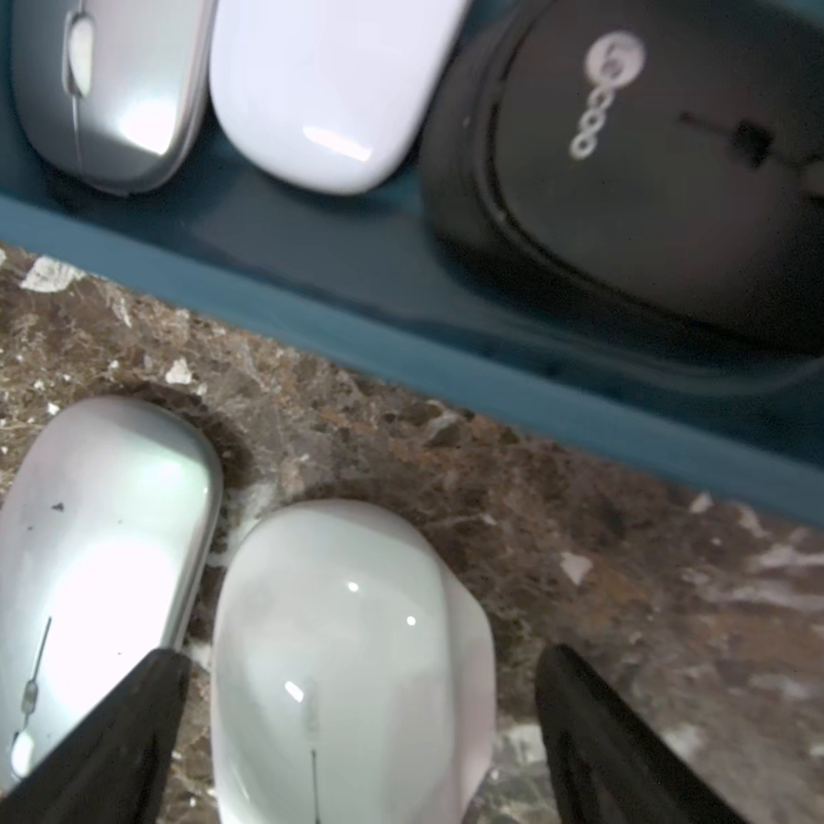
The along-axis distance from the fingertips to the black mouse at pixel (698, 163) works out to 0.026 meters.
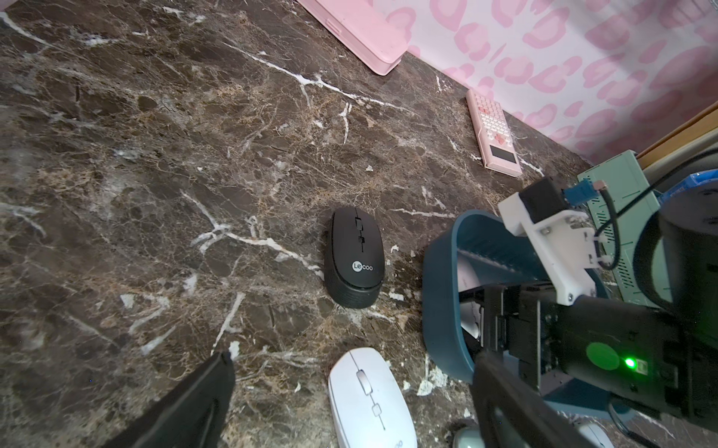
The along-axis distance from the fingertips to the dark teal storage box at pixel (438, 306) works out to 0.110 meters.
